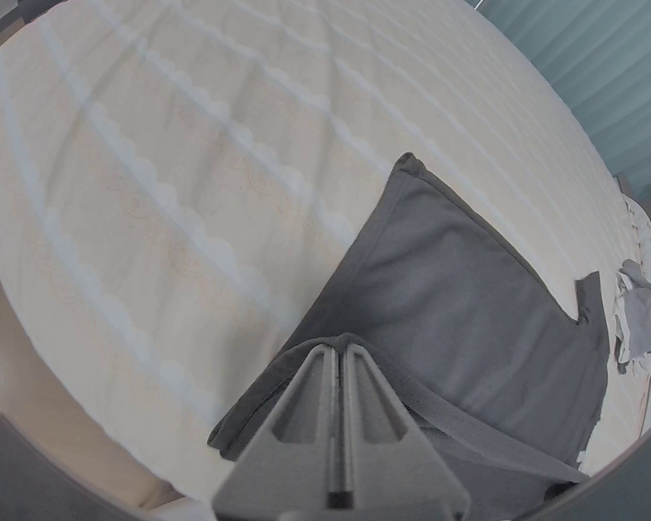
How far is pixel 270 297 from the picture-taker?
162 mm

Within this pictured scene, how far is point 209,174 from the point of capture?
0.530ft

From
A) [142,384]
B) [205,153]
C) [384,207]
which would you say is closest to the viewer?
[142,384]

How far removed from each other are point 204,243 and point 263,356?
0.273 ft

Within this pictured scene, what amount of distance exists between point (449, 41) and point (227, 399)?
65.4 cm

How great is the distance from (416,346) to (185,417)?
16.7 centimetres

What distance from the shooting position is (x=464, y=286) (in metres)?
0.21

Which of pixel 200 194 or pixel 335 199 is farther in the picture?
pixel 335 199

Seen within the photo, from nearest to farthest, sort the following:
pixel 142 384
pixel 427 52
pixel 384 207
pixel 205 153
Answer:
pixel 142 384, pixel 205 153, pixel 384 207, pixel 427 52

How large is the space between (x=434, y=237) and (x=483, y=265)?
0.227ft

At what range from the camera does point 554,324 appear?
0.24m

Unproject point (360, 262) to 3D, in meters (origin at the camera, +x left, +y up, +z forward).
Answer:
(-0.026, -0.002, 0.181)

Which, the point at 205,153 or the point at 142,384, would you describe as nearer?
the point at 142,384

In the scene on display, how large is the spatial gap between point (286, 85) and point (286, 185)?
113mm

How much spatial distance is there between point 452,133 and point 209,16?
341 millimetres

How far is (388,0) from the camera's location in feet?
1.04

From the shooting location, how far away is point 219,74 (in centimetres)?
17.7

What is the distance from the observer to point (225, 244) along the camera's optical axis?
15.8 cm

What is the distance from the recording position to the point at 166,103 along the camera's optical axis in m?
0.16

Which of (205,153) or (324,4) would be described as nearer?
(205,153)

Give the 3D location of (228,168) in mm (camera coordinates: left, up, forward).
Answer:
(74, 67, 167)

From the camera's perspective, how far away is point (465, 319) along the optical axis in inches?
7.81

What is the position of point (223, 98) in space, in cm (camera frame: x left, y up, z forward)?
(9.1, 13.7, 17.4)
